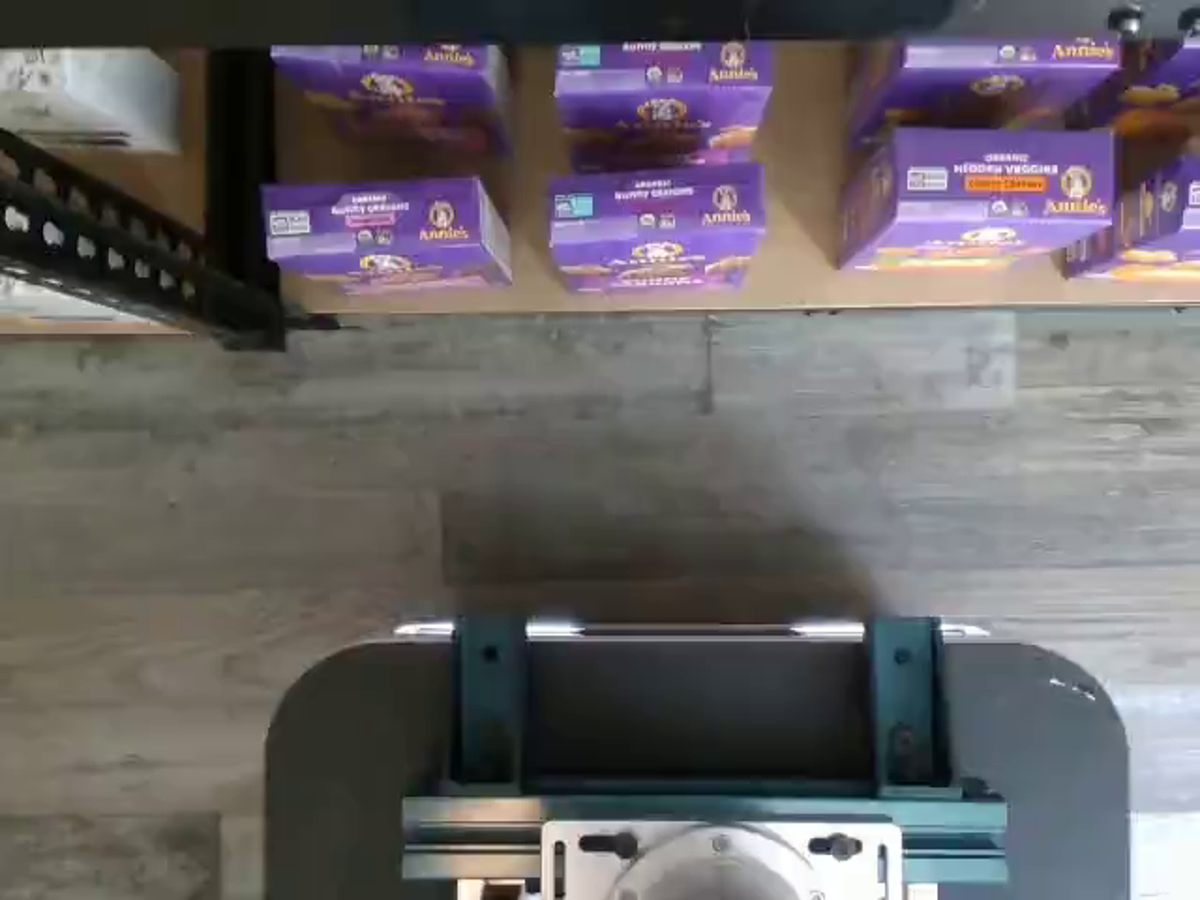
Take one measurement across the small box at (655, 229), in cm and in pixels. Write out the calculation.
Physical size ≈ 13.8 cm
Endpoints: (549, 236), (764, 223)
Size in the image = sqrt((764 - 549)^2 + (236 - 223)^2) = 215 px
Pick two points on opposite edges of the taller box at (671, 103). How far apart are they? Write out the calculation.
Physical size ≈ 13.6 cm
Endpoints: (560, 109), (768, 99)
Size in the image = sqrt((768 - 560)^2 + (109 - 99)^2) = 208 px
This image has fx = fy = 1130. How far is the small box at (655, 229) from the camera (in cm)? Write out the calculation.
Depth = focal length * physical size / size in the image = 1130 * 13.8 / 215 = 72.5 cm
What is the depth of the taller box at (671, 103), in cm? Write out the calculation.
Depth = focal length * physical size / size in the image = 1130 * 13.6 / 208 = 73.9 cm
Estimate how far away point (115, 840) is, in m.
1.019
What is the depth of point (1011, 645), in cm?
66.6
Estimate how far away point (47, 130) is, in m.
0.852
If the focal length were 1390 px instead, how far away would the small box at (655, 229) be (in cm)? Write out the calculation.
Depth = focal length * physical size / size in the image = 1390 * 13.8 / 215 = 89.2 cm
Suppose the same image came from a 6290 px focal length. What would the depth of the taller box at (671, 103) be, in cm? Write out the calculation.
Depth = focal length * physical size / size in the image = 6290 * 13.6 / 208 = 411.3 cm
